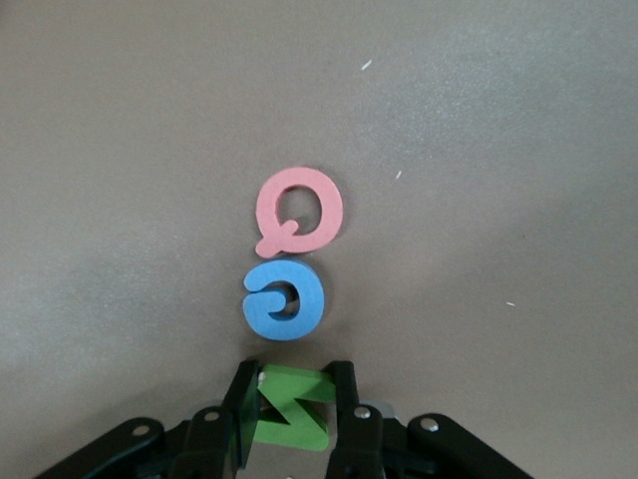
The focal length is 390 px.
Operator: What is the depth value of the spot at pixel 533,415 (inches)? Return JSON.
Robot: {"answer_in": 6.2}
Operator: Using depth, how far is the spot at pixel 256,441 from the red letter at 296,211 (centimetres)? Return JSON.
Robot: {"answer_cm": 9.6}
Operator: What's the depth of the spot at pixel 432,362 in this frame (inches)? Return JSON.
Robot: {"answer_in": 6.1}
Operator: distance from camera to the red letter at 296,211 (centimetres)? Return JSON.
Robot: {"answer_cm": 15.1}
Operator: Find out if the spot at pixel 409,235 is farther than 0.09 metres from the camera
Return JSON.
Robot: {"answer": true}
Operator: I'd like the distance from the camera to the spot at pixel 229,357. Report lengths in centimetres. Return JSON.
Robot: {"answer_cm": 15.6}
